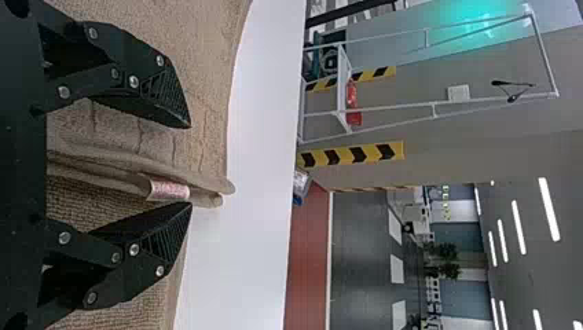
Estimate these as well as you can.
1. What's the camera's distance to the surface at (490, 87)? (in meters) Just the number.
1.826
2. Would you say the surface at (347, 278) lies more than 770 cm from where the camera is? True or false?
false
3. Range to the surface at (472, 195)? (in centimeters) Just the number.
1143.4
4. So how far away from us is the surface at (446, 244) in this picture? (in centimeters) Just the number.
1220.2
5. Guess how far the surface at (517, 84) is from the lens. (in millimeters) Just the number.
1653
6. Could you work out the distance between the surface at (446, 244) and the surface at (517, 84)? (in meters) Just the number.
12.234
